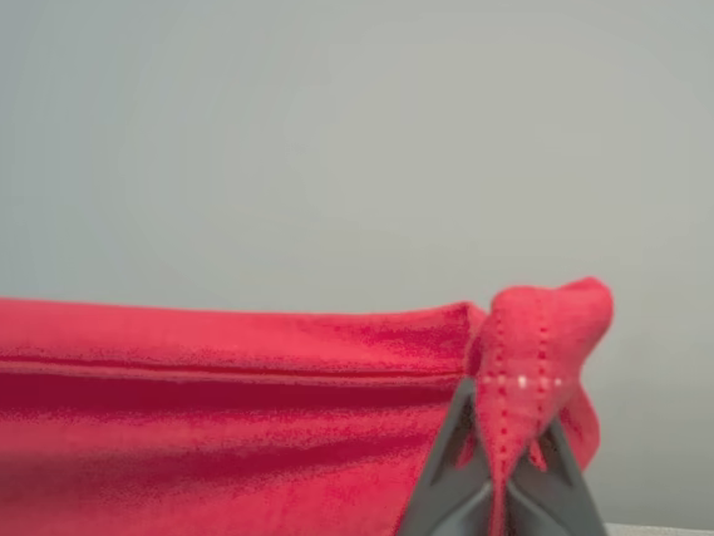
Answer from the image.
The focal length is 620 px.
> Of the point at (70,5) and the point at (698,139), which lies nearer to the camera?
The point at (698,139)
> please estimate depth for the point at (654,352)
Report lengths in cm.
Approximately 56.7cm
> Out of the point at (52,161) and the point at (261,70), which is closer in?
The point at (261,70)
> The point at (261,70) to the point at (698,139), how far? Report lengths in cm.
Approximately 36.5cm
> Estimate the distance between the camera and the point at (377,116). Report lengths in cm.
Approximately 54.4cm
